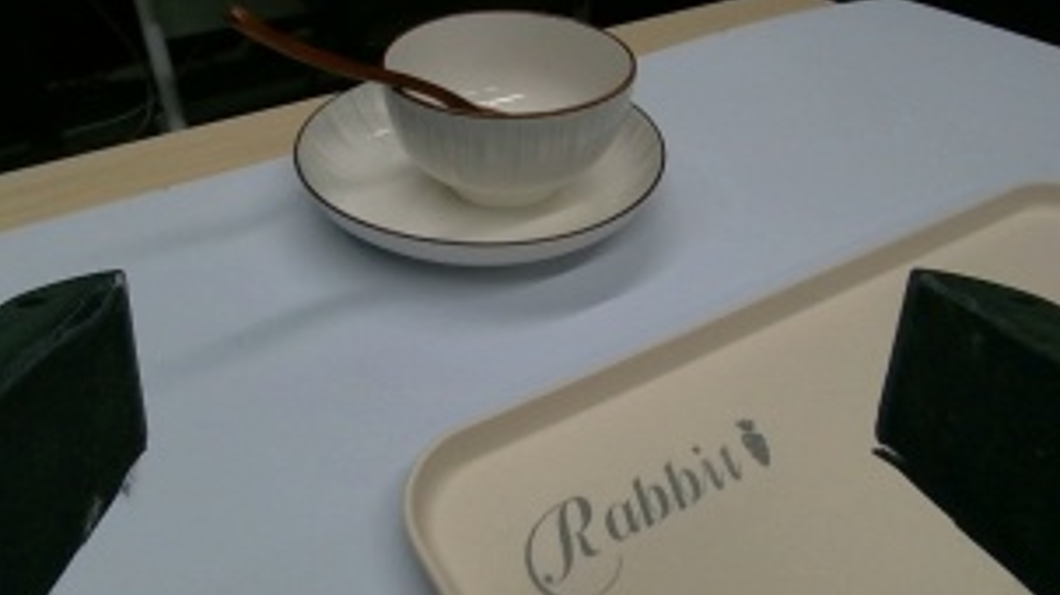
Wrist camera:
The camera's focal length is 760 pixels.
<question>Of the spoon and the tray, which sits deeper in the scene? Reply in plain English.</question>
<answer>The spoon is further away.</answer>
<question>So how far away from us is the bowl in this picture? Reply in plain English.</question>
<answer>Roughly 386mm from the viewpoint.</answer>
<question>What's the bowl's width? Reply in plain English.</question>
<answer>My estimate is 102mm.</answer>
<question>how far the bowl at x=536, y=64 from the tray at x=788, y=589
Reply in plain English.</question>
<answer>Estimated: 267mm.</answer>
